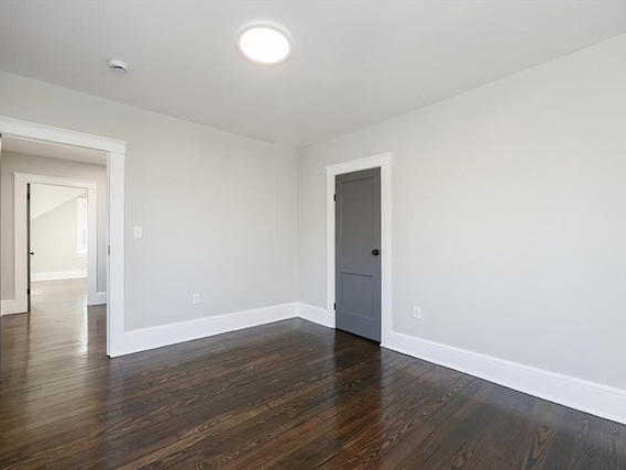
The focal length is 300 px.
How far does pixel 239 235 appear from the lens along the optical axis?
387cm

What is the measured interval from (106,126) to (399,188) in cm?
300

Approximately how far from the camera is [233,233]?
3814mm

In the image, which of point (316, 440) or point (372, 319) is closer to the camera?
point (316, 440)

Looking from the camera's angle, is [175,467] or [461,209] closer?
[175,467]

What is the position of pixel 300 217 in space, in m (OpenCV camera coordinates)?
(-0.19, -0.26, 4.46)

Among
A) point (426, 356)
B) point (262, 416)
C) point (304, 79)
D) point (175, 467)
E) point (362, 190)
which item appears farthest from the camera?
point (362, 190)

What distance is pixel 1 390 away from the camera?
2191mm

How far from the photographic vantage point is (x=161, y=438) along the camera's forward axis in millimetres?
1738

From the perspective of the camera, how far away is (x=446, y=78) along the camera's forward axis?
2523 millimetres

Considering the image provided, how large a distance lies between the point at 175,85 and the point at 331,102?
141 cm

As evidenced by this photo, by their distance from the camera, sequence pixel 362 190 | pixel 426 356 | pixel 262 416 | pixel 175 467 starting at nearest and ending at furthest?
pixel 175 467
pixel 262 416
pixel 426 356
pixel 362 190

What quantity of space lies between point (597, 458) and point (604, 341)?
0.76 metres

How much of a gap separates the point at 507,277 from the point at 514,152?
3.31ft

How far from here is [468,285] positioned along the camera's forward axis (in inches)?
108

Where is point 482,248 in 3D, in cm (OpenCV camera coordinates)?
(145, 11, 267)

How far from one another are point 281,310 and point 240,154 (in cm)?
221

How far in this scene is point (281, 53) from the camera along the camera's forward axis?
2.11 m

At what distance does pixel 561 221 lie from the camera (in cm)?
227

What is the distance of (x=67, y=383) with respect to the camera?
234 centimetres

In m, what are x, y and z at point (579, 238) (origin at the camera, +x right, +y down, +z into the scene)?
(1.86, 0.02, 2.20)

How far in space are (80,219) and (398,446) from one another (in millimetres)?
10138
